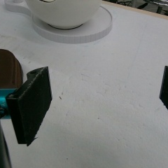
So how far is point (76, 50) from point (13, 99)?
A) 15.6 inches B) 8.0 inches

B

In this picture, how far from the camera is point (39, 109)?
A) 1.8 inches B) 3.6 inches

B

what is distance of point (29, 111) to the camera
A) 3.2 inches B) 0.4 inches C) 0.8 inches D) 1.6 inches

A

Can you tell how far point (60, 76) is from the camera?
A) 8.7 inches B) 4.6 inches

A

